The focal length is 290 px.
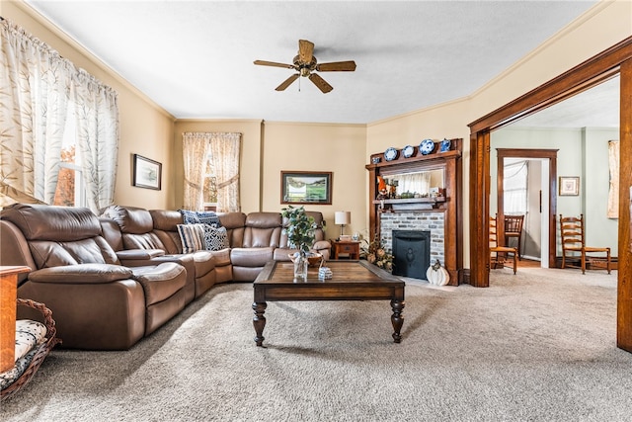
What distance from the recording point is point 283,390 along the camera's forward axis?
4.95 feet

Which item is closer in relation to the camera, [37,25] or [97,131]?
[37,25]

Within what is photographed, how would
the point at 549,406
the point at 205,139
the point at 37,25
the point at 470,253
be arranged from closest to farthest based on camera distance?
the point at 549,406 → the point at 37,25 → the point at 470,253 → the point at 205,139

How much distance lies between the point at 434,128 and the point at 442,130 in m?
0.14

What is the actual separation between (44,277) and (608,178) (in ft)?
26.9

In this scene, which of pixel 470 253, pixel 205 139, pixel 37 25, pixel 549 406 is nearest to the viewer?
pixel 549 406

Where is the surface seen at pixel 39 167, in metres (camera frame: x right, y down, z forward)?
(-2.39, -0.38, 2.47)

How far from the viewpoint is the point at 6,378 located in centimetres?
136

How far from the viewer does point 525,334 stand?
7.50ft

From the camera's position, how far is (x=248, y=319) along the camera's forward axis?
2539 millimetres

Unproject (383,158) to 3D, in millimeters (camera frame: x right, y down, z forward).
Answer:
(1188, -920, 5023)

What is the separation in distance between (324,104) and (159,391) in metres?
4.04

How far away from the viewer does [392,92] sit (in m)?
4.01

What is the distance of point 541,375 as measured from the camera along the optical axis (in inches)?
66.6

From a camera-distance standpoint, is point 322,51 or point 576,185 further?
point 576,185

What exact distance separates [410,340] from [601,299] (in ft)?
9.39

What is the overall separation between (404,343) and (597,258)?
5506 millimetres

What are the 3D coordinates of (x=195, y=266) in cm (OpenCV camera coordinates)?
(-133, 61, 313)

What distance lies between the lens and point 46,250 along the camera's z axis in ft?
6.86

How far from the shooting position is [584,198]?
5.48 metres

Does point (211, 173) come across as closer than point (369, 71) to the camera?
No

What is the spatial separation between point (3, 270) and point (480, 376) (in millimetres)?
2589

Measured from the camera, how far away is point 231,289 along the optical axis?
3.64m
